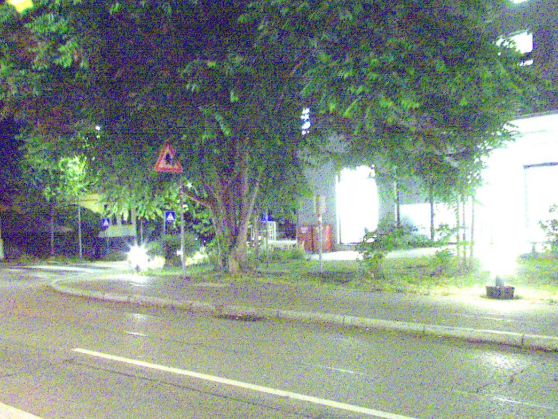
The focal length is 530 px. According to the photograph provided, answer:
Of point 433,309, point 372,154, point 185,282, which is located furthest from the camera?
point 372,154

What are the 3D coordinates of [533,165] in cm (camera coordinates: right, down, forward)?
(869, -147, 2034)

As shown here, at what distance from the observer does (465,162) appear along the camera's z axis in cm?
1321

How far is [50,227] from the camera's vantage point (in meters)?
36.1

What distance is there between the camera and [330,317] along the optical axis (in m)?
7.96

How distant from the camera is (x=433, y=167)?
11012 mm

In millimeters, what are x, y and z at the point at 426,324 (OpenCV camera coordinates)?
(1900, 1470, 7358)

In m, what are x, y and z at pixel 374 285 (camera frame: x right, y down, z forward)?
(1.84, 1.48, 11.02)

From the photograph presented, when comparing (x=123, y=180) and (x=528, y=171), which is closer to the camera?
(x=123, y=180)

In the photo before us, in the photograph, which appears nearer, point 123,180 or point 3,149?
point 123,180

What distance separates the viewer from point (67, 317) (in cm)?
842

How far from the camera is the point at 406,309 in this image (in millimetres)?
8350

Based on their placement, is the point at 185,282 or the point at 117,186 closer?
the point at 185,282

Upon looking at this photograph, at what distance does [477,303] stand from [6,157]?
28061 mm

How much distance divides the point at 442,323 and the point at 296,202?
850 centimetres

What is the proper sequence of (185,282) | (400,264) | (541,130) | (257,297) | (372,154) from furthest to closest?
(541,130) > (400,264) > (372,154) > (185,282) > (257,297)

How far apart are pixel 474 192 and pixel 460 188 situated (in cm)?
42

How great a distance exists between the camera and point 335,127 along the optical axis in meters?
14.3

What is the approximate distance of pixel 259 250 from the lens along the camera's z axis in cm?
1723

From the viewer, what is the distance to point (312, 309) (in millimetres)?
8438

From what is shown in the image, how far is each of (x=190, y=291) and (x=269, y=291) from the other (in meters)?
1.55

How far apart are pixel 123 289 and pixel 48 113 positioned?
13.4 feet

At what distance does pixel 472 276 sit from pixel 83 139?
868 cm
